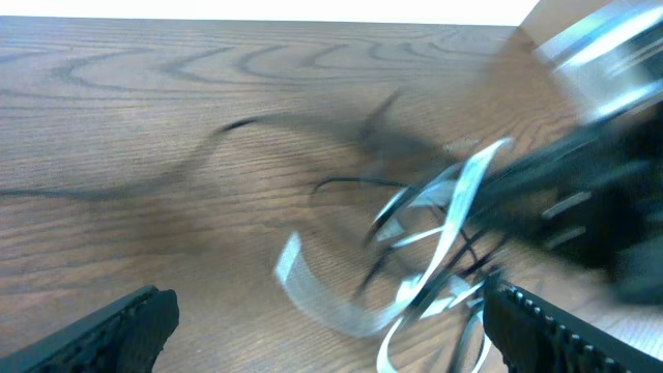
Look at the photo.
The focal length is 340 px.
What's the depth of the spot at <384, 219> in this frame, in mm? 414
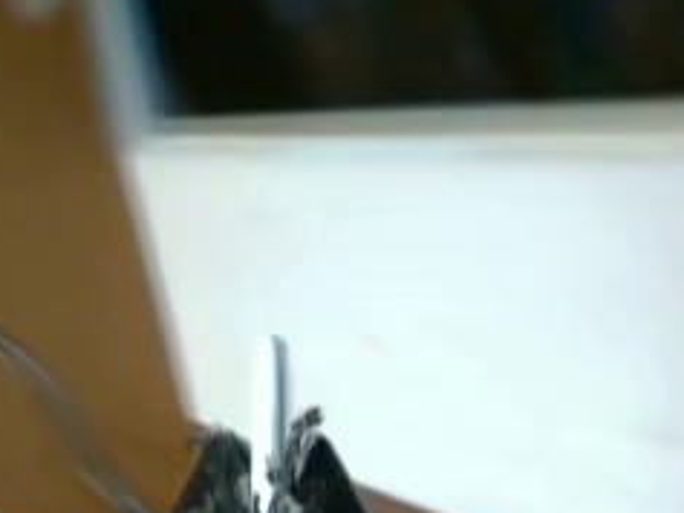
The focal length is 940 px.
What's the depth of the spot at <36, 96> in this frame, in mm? 998
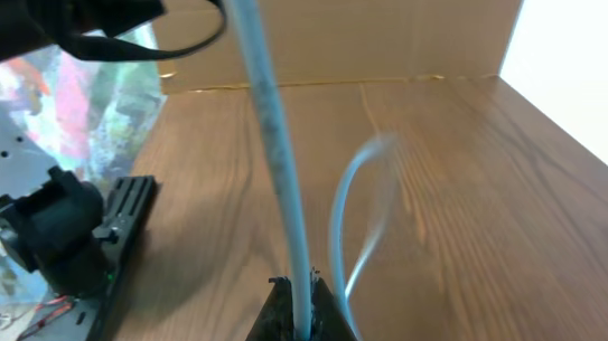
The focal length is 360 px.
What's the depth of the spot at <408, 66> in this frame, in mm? 871
